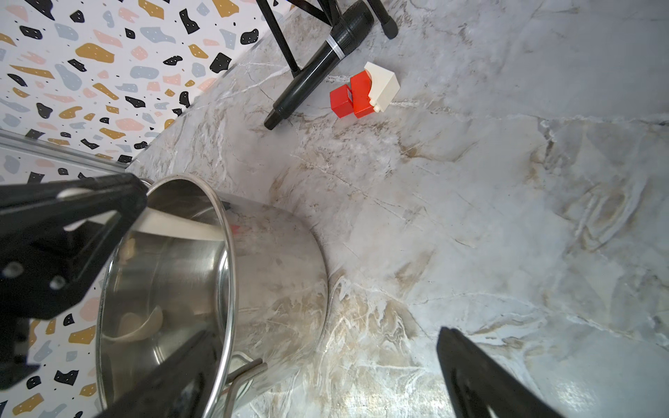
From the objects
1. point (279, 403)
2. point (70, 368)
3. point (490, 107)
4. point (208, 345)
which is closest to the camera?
point (208, 345)

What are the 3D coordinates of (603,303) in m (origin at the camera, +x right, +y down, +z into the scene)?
(0.234, 0.076, 0.199)

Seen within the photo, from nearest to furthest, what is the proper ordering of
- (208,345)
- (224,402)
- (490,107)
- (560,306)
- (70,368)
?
(208,345), (224,402), (560,306), (490,107), (70,368)

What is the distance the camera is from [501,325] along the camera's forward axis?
230 millimetres

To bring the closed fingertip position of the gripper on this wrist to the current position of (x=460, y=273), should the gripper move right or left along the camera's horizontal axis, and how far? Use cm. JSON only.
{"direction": "right", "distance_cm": 14.2}

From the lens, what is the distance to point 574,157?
8.77 inches

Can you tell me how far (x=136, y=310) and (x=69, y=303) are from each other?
208 mm

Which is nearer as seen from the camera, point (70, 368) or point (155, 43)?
point (155, 43)

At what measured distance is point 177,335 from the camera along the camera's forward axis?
334mm

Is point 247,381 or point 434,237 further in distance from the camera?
point 434,237

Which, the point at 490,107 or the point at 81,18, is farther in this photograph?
the point at 81,18

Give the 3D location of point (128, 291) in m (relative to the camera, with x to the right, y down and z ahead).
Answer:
(-0.264, 0.102, 0.307)

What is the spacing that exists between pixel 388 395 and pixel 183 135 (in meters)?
0.682

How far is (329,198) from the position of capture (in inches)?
13.93

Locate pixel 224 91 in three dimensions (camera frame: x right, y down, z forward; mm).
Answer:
(-249, -257, 553)

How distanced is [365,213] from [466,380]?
0.246 metres

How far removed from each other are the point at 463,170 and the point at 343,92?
19.1cm

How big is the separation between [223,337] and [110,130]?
67.0cm

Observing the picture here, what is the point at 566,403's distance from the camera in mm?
201

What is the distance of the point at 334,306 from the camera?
32.1 centimetres

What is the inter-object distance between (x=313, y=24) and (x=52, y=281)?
1.600ft

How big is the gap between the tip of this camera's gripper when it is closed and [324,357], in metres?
0.261

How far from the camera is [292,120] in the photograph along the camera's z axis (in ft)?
1.383

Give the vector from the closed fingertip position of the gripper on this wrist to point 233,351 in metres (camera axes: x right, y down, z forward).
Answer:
(-0.074, 0.052, 0.084)

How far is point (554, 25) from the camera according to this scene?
24.7 centimetres

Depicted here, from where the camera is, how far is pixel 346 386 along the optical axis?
29.7 centimetres

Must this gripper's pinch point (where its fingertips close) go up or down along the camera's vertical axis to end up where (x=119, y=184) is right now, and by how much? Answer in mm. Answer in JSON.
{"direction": "up", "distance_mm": 63}
